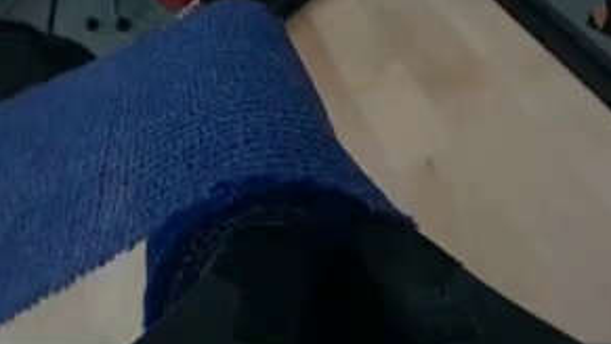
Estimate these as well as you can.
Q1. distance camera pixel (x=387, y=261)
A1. 79 mm.

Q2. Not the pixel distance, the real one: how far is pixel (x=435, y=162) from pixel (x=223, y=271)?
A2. 360 mm.

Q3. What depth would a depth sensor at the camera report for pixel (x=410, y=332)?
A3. 66 mm.

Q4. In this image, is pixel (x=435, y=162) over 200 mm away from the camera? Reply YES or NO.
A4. YES.

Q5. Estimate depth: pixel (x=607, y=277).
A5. 326 mm.

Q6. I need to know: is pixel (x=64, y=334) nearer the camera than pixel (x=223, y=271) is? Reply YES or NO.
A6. NO.

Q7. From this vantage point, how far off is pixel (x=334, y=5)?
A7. 587 mm.

